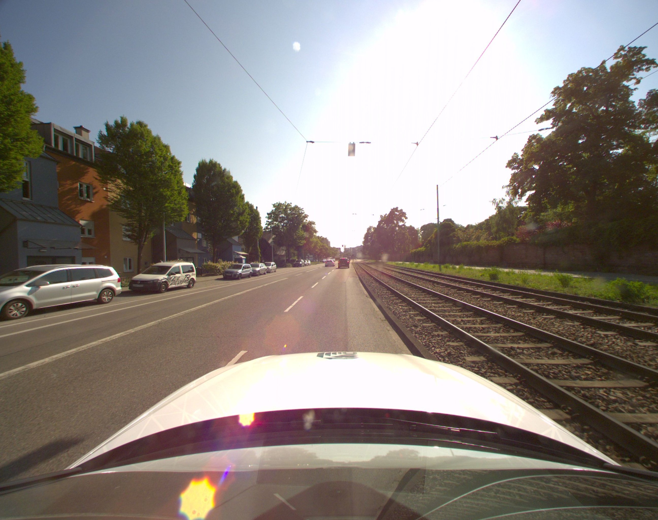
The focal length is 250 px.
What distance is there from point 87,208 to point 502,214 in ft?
182

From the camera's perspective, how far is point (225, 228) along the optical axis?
94.6 feet

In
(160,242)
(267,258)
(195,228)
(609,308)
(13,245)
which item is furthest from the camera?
(267,258)

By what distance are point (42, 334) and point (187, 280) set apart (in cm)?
1138

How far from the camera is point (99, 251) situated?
1895 cm

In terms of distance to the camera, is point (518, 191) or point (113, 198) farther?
point (518, 191)

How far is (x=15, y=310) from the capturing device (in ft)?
26.5

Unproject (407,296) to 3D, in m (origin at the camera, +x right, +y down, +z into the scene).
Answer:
(2.93, 1.49, 9.72)

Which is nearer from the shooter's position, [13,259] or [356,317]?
[356,317]

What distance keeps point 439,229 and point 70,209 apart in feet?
129

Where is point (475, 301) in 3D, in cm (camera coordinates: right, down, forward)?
(484, 144, 838)

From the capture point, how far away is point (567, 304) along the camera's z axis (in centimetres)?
741

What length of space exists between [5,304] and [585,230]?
27.2m

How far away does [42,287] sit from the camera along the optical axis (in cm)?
878

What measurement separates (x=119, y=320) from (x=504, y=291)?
532 inches

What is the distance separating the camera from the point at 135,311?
809 cm

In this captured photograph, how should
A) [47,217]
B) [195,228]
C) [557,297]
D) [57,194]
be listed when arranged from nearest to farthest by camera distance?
[557,297] → [47,217] → [57,194] → [195,228]

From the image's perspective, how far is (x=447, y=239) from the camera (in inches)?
1397

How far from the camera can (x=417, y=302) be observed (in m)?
8.61

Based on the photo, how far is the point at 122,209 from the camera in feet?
58.8

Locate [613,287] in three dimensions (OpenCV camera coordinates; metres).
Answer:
(8.14, 0.84, 7.15)

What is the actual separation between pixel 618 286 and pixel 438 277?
1089 cm

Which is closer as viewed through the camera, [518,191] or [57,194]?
[57,194]
